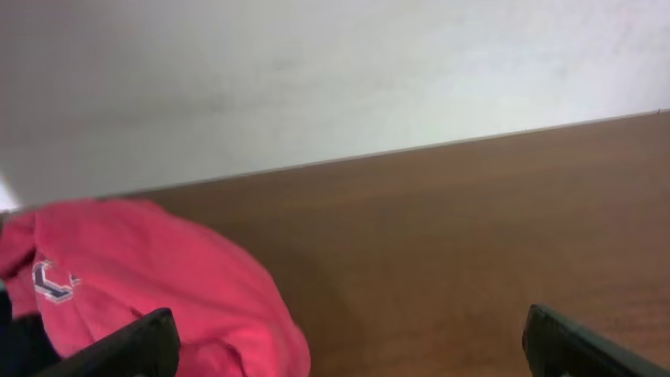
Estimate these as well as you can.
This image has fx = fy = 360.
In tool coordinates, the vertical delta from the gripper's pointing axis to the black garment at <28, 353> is 13.4 cm down.
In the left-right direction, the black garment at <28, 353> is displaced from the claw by 22.7 cm to the left.
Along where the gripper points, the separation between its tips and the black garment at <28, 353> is 10.4 cm.
